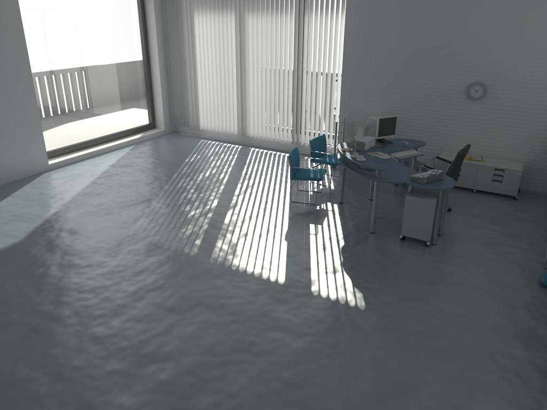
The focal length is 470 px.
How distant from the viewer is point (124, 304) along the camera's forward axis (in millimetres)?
4653

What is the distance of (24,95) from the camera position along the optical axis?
305 inches

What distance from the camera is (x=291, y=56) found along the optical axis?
29.3 feet

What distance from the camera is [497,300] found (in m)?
4.75

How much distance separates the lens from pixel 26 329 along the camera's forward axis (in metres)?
4.28

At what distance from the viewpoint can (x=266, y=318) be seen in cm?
445

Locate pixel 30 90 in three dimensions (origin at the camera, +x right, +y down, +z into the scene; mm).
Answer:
(-4009, -1892, 7823)

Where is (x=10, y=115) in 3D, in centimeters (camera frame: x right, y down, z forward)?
(-422, -145, 761)

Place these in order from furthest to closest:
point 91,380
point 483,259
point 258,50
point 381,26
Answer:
1. point 258,50
2. point 381,26
3. point 483,259
4. point 91,380

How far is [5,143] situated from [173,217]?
333 cm

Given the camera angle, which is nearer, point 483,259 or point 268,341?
point 268,341

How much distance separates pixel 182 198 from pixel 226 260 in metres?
2.09

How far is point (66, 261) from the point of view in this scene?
17.8 ft

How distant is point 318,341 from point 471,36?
18.1 feet

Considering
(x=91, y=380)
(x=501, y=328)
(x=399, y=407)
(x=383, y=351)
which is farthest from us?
(x=501, y=328)

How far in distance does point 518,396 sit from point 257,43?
7.48 meters

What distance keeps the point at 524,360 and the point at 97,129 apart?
8.44 m

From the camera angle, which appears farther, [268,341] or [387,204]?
[387,204]

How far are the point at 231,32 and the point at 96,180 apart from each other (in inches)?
154

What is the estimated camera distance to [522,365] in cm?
389

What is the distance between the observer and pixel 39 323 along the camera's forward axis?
436cm

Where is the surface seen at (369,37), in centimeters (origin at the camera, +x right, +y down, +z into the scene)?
(162, -283, 797)

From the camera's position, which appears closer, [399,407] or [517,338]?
[399,407]
